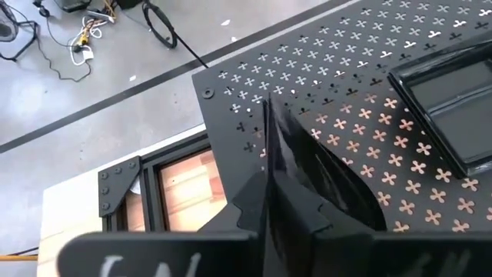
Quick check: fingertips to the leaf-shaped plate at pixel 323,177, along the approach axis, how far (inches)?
The remaining forward travel before the fingers are even with the leaf-shaped plate at pixel 323,177 is 0.5 in.
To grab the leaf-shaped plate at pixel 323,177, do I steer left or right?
To line up with the leaf-shaped plate at pixel 323,177, the gripper must shift right.
